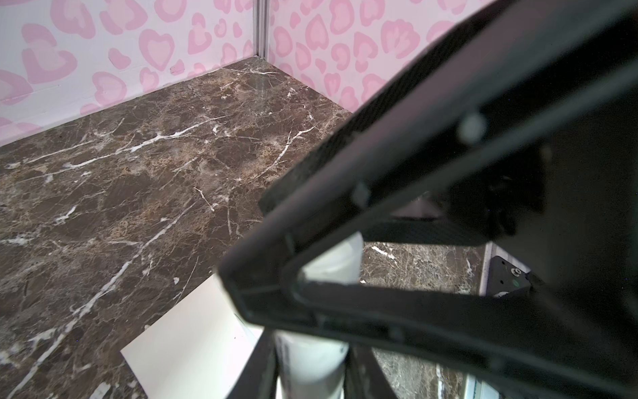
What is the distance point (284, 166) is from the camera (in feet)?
1.40

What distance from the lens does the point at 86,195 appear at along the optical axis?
30.9cm

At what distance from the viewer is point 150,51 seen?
455 mm

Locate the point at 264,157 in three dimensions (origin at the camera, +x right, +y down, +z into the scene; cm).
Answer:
(-10.5, -7.6, 43.0)

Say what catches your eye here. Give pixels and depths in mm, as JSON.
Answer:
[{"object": "small white stick", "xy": [311, 381], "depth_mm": 66}]

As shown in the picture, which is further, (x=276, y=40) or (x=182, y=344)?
(x=276, y=40)

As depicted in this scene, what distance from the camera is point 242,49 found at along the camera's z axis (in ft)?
2.10

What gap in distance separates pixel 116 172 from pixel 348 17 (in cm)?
56.0

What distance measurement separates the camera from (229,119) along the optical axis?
18.39 inches

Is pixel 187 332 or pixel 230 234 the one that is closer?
pixel 187 332

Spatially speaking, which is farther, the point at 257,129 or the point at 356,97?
the point at 356,97

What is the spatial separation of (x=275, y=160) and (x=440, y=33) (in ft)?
1.34

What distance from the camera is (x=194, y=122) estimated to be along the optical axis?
17.29 inches

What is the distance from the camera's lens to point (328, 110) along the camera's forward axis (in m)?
0.57

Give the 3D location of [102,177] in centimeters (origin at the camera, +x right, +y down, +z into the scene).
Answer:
(-32.8, -3.1, 33.0)

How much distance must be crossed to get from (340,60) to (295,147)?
29.3 cm

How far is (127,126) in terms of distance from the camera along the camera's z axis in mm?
395

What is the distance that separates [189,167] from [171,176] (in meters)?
0.03
